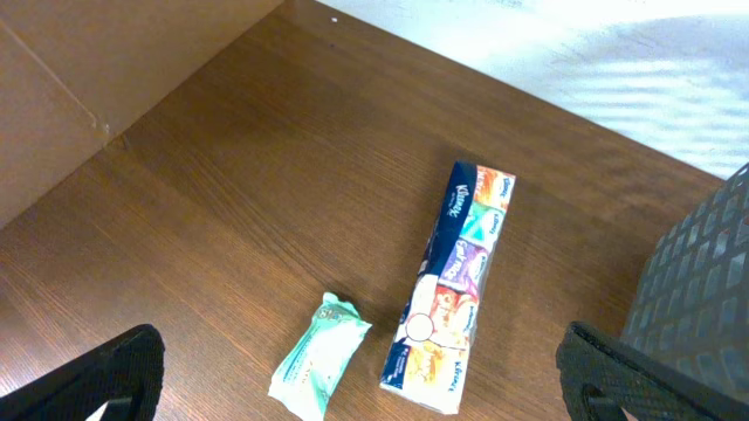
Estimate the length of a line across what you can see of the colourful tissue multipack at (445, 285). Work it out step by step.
Physical size: about 6.7 cm
Endpoints: (416, 278), (481, 294)
Apparent size = sqrt((481 - 416)^2 + (294 - 278)^2) = 67 px
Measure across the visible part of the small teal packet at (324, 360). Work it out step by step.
Physical size: about 5.6 cm
Endpoints: (296, 344), (343, 371)
Apparent size = sqrt((343 - 296)^2 + (371 - 344)^2) = 54 px
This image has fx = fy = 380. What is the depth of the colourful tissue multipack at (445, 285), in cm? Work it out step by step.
Distance from the camera = focal length * physical size / apparent size = 380 * 6.7 / 67 = 38.0 cm
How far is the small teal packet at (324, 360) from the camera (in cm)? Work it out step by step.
Distance from the camera = focal length * physical size / apparent size = 380 * 5.6 / 54 = 39.4 cm
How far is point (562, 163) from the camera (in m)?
0.522
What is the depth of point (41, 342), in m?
0.423
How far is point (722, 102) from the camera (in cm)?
43.9
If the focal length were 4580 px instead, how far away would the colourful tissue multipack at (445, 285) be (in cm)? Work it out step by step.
Distance from the camera = focal length * physical size / apparent size = 4580 * 6.7 / 67 = 458.0 cm
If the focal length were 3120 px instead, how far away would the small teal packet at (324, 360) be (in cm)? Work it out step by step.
Distance from the camera = focal length * physical size / apparent size = 3120 * 5.6 / 54 = 323.6 cm
